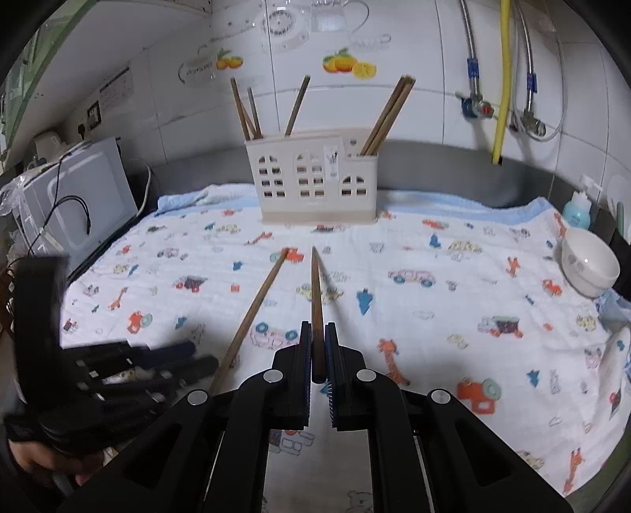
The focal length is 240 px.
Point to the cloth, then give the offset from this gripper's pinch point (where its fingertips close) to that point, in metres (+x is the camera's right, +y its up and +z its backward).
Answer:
[452, 307], offset (0.144, -0.005, -0.094)

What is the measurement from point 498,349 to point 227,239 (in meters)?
0.391

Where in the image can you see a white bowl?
(590, 262)

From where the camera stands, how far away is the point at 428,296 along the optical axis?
24.0cm

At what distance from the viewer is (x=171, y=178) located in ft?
1.673

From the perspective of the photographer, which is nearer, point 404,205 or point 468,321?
point 468,321

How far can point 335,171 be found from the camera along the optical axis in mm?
322

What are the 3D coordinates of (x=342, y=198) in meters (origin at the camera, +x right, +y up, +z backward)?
(0.041, 0.104, -0.349)

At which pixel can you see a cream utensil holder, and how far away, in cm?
[315, 180], 33.5 cm

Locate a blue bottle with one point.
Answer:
(576,209)

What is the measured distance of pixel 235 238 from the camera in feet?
1.214

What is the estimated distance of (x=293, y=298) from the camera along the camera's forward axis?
25.9cm

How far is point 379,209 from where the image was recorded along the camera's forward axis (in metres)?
0.406

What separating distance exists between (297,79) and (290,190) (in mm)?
245

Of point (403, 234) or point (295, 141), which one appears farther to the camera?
point (403, 234)

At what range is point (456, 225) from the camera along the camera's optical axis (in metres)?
0.350

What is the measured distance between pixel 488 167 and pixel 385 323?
0.412m

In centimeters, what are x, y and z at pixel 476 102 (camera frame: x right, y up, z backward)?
(28.2, 28.9, -27.5)

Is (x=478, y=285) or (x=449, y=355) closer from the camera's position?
(x=449, y=355)

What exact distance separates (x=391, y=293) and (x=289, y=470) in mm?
196

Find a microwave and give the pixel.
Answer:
(76, 206)

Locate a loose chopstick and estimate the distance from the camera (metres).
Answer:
(256, 307), 0.252 metres

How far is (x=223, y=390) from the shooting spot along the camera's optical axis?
177 millimetres
